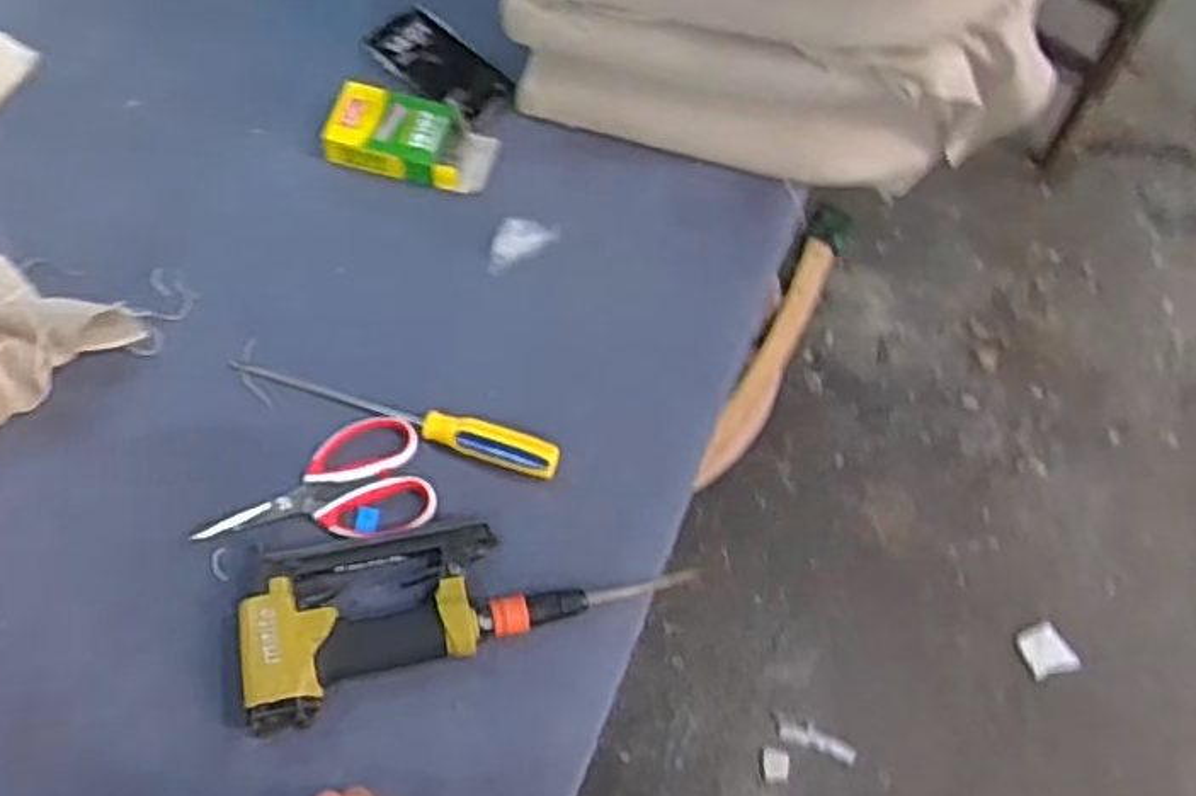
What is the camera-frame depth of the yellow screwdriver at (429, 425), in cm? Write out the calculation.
Opposite edges: (234, 361), (559, 465)
Real size across the view: about 28.7 cm
Size in pixels = sqrt((559 - 234)^2 + (465 - 361)^2) = 341 px
Focal length: about 970 px
Distance from the camera = focal length * real size / size in pixels = 970 * 28.7 / 341 = 81.6 cm
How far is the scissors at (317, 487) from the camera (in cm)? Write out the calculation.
Opposite edges: (188, 537), (434, 491)
Real size across the view: about 20.3 cm
Size in pixels = sqrt((434 - 188)^2 + (537 - 491)^2) = 250 px
Distance from the camera = focal length * real size / size in pixels = 970 * 20.3 / 250 = 78.8 cm
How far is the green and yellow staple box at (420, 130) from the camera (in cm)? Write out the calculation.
Opposite edges: (326, 118), (497, 160)
Real size across the view: about 17.0 cm
Size in pixels = sqrt((497 - 326)^2 + (160 - 118)^2) = 176 px
Distance from the camera = focal length * real size / size in pixels = 970 * 17.0 / 176 = 93.7 cm
